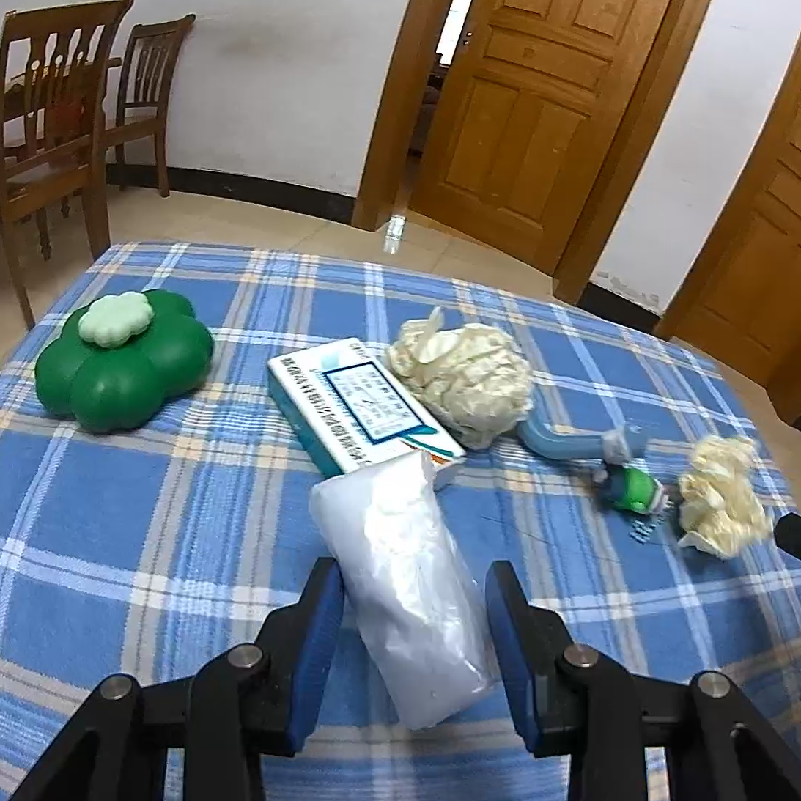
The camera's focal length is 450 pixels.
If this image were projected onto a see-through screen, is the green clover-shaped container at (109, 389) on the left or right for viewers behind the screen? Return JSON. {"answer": "right"}
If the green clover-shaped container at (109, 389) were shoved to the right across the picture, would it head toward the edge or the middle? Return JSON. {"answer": "the middle"}
